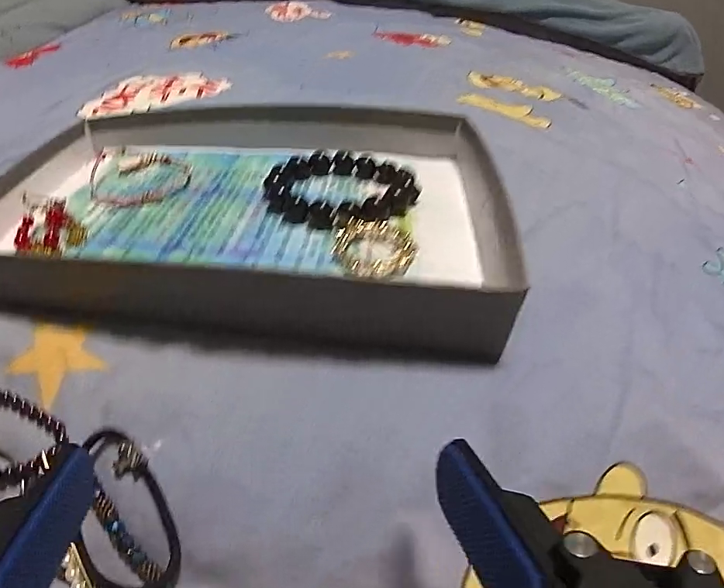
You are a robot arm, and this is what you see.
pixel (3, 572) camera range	0.049 m
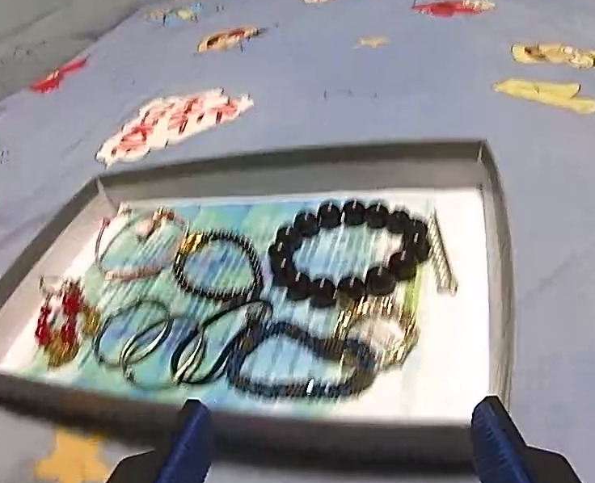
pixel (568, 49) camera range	0.491 m
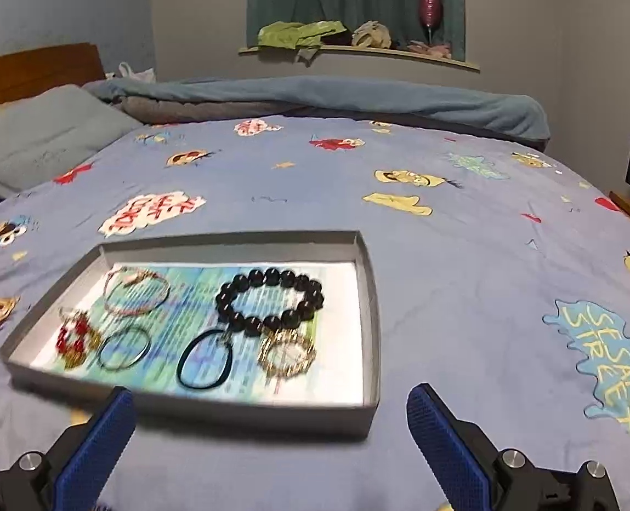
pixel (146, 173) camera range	0.650 m
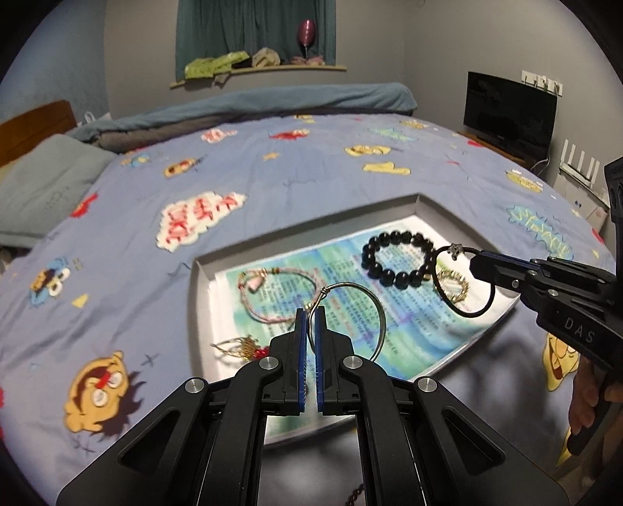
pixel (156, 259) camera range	0.267 m
